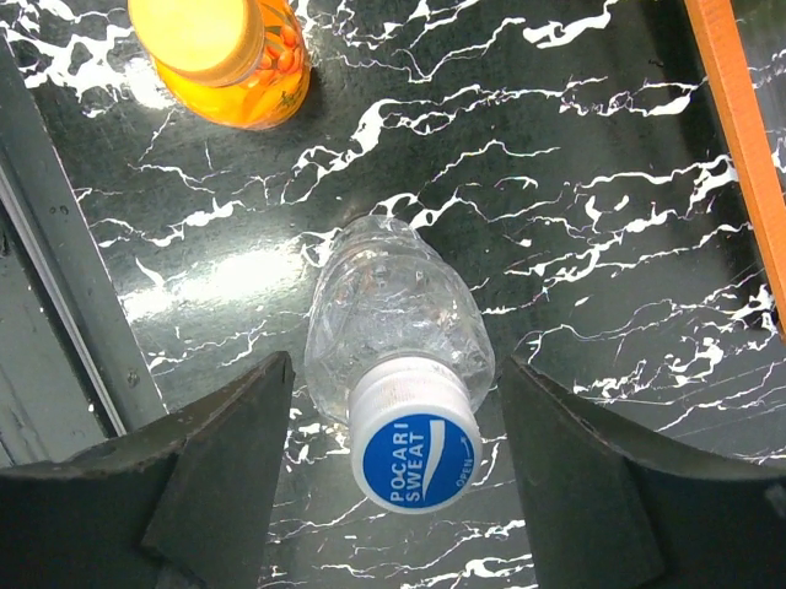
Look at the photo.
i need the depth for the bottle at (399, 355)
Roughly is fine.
122 millimeters.
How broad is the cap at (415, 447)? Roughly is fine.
28 millimeters.
